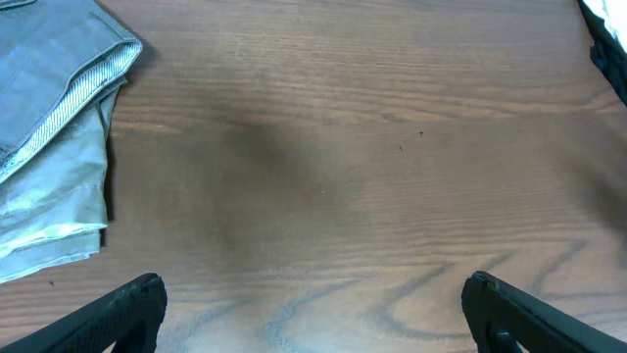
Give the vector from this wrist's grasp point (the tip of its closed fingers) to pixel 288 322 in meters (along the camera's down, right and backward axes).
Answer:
(0.107, -0.026, -0.213)

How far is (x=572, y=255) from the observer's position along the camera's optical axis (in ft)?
1.28

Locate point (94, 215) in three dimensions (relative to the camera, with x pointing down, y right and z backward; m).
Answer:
(0.034, -0.197, -0.280)

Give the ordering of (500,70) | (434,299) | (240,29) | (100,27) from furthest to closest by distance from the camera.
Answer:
(500,70) → (240,29) → (434,299) → (100,27)

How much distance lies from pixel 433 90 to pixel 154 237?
15.24 inches

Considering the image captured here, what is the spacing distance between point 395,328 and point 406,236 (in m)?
0.10

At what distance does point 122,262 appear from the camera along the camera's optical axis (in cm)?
29.8

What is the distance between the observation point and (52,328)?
0.201 feet

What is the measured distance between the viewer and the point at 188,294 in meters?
0.30

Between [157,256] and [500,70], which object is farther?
[500,70]

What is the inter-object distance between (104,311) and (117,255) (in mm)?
274

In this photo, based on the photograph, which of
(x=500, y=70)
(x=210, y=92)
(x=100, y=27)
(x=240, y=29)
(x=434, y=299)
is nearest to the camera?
(x=100, y=27)

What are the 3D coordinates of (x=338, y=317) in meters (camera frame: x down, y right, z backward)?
(0.140, 0.022, -0.317)

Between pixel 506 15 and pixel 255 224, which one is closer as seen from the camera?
pixel 255 224

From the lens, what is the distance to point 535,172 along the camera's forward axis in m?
0.42

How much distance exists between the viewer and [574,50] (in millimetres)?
518

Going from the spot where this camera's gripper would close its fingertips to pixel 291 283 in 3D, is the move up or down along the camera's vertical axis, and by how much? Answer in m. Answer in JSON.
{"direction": "down", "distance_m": 0.074}

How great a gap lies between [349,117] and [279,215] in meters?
0.15

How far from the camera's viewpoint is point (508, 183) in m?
0.41

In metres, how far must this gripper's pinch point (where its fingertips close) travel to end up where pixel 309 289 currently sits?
0.24

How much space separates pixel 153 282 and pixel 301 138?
297 mm

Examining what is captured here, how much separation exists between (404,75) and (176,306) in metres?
0.39

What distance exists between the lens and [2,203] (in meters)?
0.27

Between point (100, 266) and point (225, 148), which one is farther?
point (225, 148)

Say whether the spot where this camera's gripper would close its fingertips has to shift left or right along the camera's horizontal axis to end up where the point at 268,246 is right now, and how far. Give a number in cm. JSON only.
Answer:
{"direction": "left", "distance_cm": 4.8}

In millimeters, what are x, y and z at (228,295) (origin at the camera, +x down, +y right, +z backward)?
(114, -85, -306)

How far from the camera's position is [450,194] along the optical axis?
38.7cm
